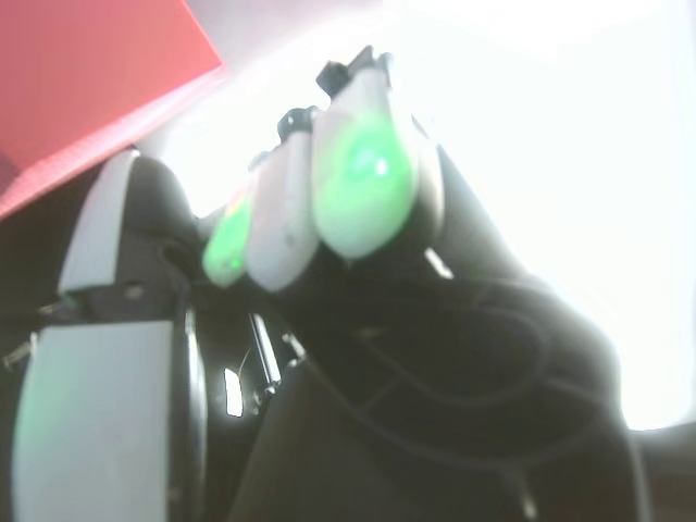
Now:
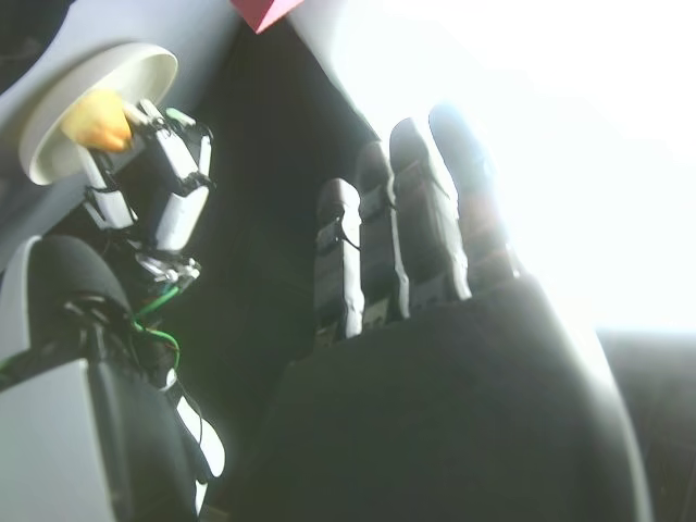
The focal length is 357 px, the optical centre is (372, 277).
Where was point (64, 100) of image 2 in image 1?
out of view
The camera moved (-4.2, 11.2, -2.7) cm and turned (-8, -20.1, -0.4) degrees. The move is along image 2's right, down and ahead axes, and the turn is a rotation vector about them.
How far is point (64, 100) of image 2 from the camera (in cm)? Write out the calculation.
In image 1: out of view, so can't triangulate
Depth by eye ≈ 30.0 cm
